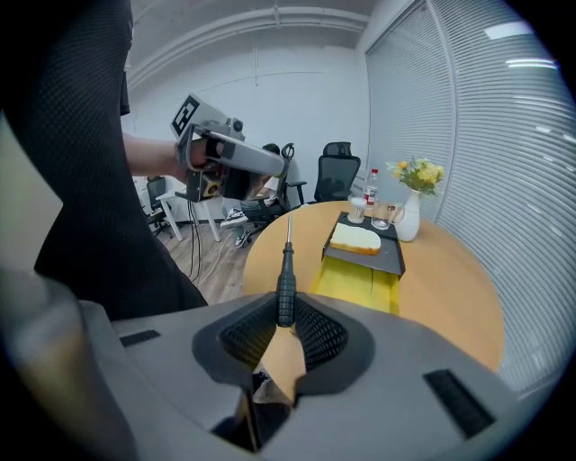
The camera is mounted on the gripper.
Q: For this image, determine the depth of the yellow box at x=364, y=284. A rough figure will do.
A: 0.31m.
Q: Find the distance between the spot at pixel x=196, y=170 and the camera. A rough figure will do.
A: 0.16m.
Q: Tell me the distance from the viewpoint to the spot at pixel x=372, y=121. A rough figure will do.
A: 1.18m.
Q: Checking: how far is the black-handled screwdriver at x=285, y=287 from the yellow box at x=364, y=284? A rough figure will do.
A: 0.29m.
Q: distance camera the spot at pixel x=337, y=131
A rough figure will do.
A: 1.40m.
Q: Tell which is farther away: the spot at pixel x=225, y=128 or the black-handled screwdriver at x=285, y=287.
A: The spot at pixel x=225, y=128.
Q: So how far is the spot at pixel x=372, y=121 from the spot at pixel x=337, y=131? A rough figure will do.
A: 0.43m.
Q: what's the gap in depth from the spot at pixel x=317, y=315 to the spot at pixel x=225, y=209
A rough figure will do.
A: 1.28m.
